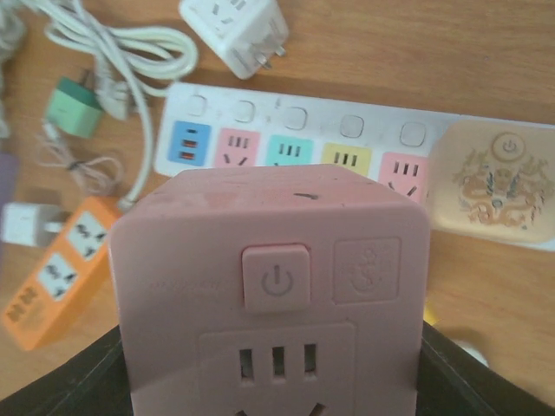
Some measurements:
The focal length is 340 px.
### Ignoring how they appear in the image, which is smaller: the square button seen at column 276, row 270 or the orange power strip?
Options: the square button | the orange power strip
the square button

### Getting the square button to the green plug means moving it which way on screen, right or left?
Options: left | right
left

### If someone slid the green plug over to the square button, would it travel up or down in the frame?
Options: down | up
down

